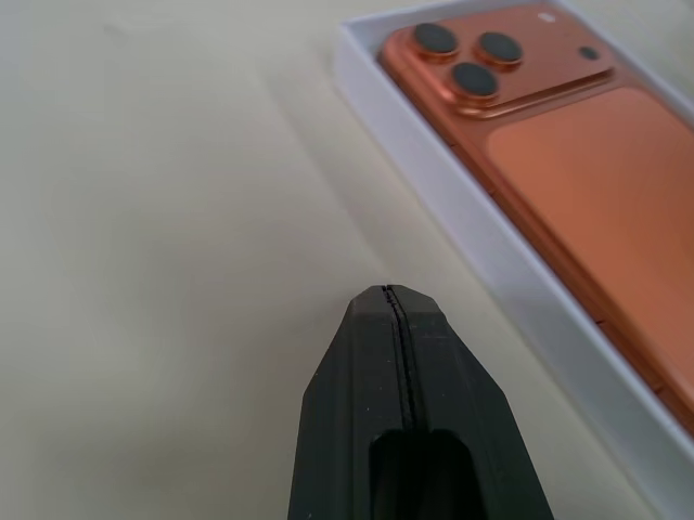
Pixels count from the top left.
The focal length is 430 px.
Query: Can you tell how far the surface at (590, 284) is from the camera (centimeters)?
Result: 9.4 centimeters
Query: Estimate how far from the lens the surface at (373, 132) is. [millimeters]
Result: 129 millimeters
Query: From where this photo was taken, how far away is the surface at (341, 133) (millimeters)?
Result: 127 millimeters
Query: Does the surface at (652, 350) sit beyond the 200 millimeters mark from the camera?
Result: no
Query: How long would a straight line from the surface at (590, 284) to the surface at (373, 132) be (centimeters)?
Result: 7.3 centimeters
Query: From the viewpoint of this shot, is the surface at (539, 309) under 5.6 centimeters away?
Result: no
